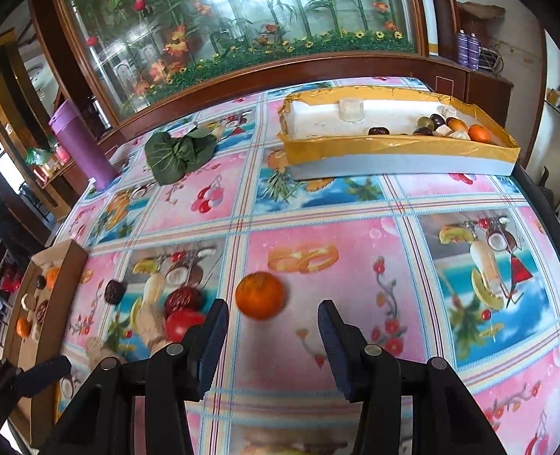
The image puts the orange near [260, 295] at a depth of 136mm.
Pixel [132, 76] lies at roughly 930mm from the camera.
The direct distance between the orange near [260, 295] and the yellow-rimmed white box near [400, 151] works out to 173mm.
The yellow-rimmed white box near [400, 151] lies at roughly 185mm from the camera.
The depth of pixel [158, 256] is 212mm.
